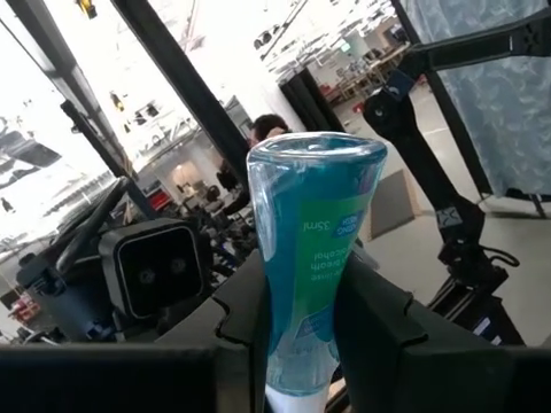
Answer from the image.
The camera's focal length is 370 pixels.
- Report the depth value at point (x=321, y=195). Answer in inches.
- Roughly 3.1 in from the viewpoint.
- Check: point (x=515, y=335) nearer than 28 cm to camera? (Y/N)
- N
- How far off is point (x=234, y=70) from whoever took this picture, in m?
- I'd estimate 4.152 m.
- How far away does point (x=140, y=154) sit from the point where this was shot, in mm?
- Its depth is about 4024 mm.
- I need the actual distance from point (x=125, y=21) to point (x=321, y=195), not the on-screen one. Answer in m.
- That's roughly 0.502 m.
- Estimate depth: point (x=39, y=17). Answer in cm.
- Maybe 164.4 cm.
